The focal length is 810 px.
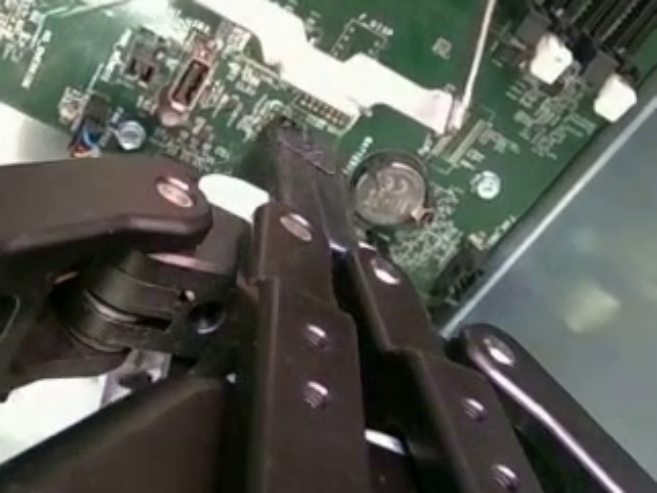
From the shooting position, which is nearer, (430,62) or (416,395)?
(416,395)

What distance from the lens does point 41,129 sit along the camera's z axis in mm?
228

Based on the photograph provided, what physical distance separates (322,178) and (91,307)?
0.198 ft

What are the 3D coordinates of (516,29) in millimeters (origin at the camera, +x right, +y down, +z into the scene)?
(43, -50, 192)

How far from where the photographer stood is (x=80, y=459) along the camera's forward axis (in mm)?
70

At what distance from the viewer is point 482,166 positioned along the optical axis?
234 mm

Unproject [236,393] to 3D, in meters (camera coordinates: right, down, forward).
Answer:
(-0.010, 0.016, 0.088)

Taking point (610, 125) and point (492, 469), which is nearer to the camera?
point (492, 469)

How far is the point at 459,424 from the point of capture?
9.8cm

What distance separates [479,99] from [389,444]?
5.48 inches

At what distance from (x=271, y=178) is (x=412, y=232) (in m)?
0.10

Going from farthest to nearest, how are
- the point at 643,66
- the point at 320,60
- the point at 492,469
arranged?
the point at 643,66 → the point at 320,60 → the point at 492,469

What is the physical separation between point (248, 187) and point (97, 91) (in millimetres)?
80

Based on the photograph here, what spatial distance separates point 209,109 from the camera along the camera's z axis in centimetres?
21.7

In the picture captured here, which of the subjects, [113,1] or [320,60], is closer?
[320,60]

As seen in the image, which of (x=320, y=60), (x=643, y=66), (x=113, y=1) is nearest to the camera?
(x=320, y=60)

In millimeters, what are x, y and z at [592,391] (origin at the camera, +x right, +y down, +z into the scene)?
(60, 33, 195)

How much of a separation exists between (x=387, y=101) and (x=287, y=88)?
0.198 ft

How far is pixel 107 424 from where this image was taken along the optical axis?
77 millimetres

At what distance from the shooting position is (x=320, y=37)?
208 millimetres

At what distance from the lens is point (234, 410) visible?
8.6 cm

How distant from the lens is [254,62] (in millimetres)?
210

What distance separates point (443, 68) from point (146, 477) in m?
0.17
